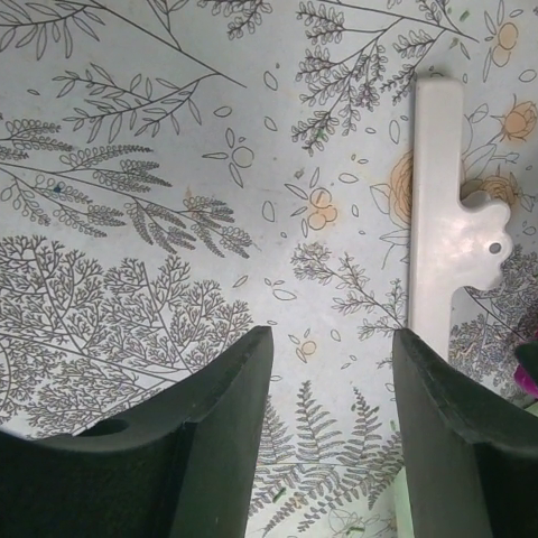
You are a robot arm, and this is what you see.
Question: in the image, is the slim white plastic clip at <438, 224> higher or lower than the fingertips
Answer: higher

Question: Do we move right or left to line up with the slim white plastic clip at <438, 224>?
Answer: right

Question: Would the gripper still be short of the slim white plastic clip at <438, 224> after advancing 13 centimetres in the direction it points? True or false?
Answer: false

